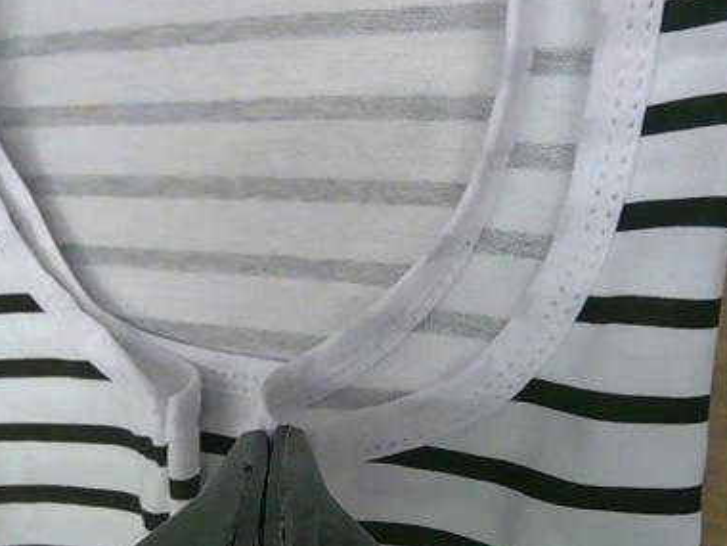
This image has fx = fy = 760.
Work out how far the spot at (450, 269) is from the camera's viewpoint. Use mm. 168 mm.
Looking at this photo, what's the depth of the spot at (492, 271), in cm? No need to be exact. 17 cm.
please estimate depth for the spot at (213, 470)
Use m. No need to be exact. 0.19 m.
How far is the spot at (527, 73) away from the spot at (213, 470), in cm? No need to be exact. 12 cm.
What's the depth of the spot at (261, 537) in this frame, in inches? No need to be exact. 4 in.
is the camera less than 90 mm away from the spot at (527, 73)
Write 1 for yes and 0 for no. 0
